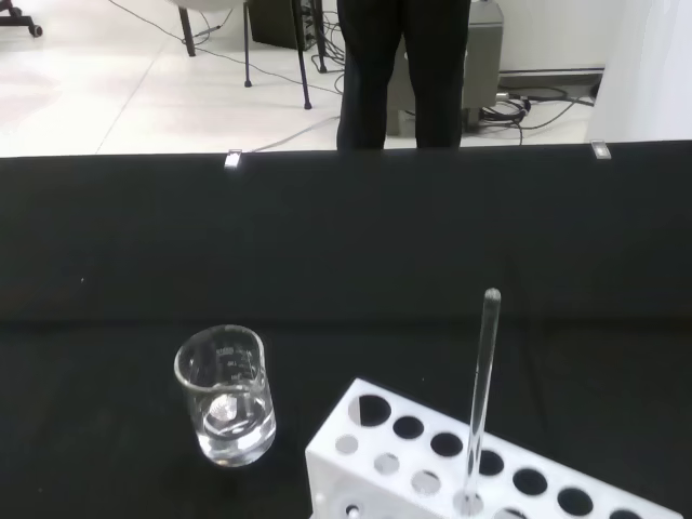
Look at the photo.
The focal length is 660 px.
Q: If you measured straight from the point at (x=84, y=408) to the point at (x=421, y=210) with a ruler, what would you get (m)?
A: That's roughly 0.434 m.
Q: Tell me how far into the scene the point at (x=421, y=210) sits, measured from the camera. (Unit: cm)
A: Approximately 80.9 cm.
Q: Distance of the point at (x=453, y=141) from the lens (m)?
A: Somewhere near 1.942 m.
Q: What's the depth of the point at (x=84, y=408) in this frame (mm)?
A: Approximately 594 mm.
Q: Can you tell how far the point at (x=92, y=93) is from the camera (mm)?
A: I'd say 2799 mm.
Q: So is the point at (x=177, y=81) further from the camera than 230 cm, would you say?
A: yep
